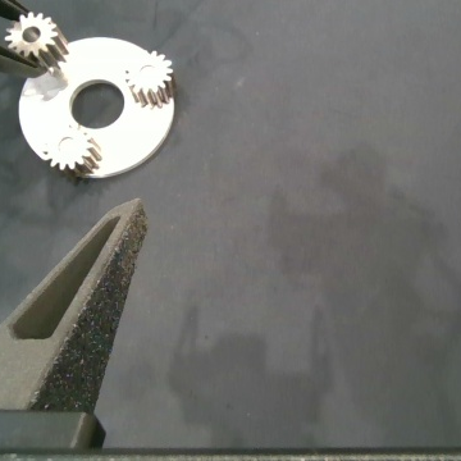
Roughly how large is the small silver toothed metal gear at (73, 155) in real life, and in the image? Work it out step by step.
Physical span ≈ 3.9 cm
Edge pixels: (59, 170), (91, 138)
Apparent span = √((91 - 59)² + (170 - 138)²) = 45 px
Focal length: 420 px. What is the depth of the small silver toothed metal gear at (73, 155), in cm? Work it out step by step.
Distance from the camera = focal length · physical span / apparent span = 420 · 3.9 / 45 = 36.4 cm
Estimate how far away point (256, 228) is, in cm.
36.9
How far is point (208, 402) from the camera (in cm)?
33.6
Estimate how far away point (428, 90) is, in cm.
40.8
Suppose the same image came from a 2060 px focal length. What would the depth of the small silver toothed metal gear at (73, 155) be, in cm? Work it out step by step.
Distance from the camera = focal length · physical span / apparent span = 2060 · 3.9 / 45 = 178.5 cm
